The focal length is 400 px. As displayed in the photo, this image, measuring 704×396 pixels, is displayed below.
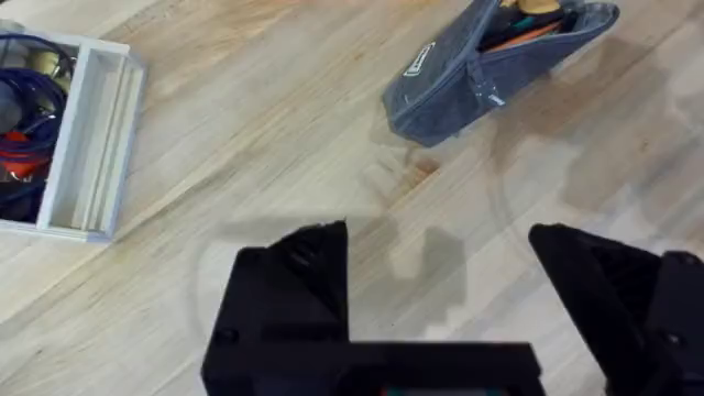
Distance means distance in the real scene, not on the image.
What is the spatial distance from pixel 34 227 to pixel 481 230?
412 mm

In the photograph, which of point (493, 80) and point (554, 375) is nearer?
point (493, 80)

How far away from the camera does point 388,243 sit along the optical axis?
404 mm

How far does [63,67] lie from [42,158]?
91 mm

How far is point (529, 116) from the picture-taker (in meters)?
0.432

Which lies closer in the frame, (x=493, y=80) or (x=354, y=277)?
(x=493, y=80)

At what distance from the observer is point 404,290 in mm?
399

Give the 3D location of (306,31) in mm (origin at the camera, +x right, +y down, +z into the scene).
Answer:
(-45, -182, 426)

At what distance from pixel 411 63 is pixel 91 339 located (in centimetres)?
40.3

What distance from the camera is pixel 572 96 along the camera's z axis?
438 mm

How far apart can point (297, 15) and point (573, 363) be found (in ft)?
1.503

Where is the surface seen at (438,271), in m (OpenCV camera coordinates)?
(0.090, 0.070, 0.404)

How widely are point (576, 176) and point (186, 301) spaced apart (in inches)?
16.52

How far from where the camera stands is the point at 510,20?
0.403 m

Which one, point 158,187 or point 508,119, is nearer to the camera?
point 158,187

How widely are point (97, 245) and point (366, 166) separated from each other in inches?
10.76

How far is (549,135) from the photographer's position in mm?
431

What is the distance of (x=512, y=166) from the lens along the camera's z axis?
0.423 m

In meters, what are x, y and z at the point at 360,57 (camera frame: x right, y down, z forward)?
(0.012, -0.154, 0.427)

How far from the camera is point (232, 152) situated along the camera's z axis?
40.5 cm

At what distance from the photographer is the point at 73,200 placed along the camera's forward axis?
373mm
